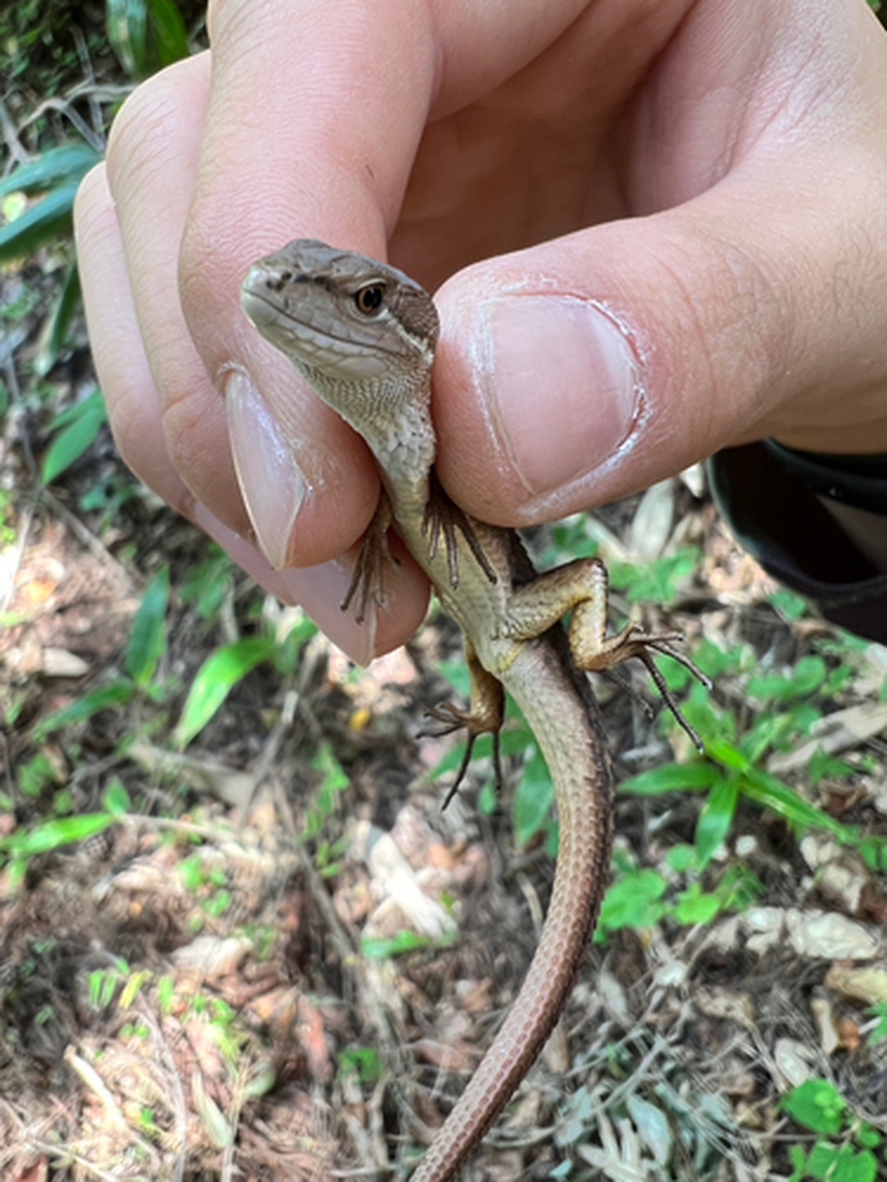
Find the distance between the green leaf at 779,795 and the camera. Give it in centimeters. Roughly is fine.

27

